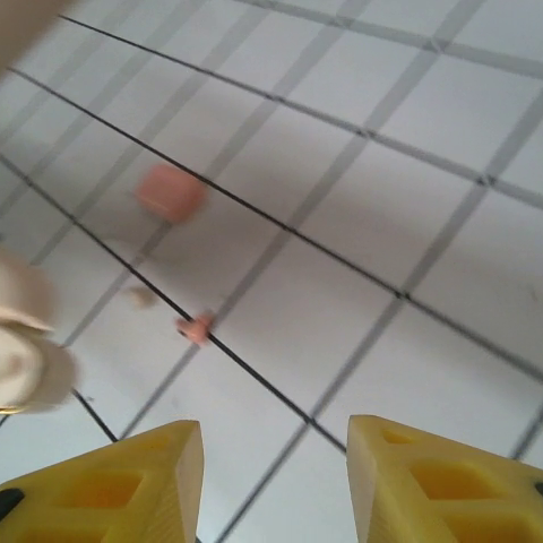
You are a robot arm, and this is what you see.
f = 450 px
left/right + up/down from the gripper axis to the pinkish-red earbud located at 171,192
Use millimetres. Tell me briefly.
The gripper should go 80 millimetres left and 32 millimetres down.
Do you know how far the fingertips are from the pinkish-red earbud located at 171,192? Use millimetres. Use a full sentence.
The pinkish-red earbud located at 171,192 sits 309 millimetres from the gripper's fingertips.
